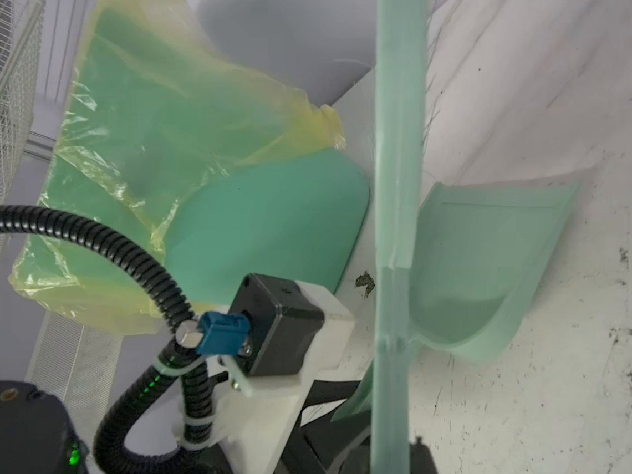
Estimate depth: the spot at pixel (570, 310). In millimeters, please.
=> 210
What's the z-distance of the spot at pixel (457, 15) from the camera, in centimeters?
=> 37.7
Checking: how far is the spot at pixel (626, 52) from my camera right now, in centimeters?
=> 22.1
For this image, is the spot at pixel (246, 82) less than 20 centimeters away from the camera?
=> No.
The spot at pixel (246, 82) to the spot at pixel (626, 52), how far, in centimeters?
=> 28.3
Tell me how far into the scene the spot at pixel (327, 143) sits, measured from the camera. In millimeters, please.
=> 381
